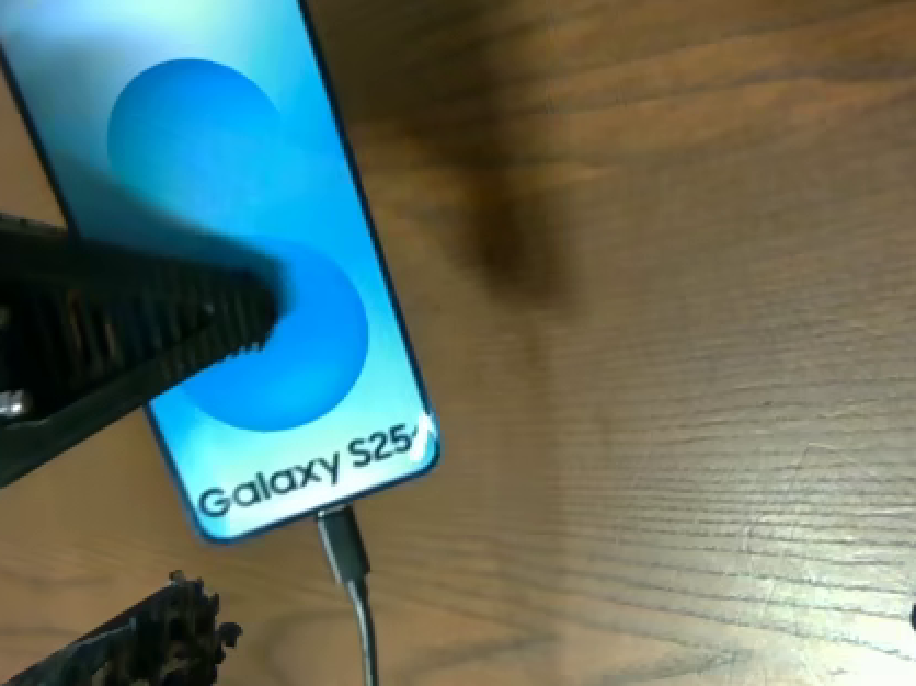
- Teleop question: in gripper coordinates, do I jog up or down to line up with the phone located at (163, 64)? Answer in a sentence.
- Go up.
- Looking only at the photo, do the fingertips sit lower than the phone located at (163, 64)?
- Yes.
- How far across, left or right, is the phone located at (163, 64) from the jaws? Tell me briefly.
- 96 millimeters to the left, approximately.
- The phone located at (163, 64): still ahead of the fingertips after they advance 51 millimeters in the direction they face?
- Yes.
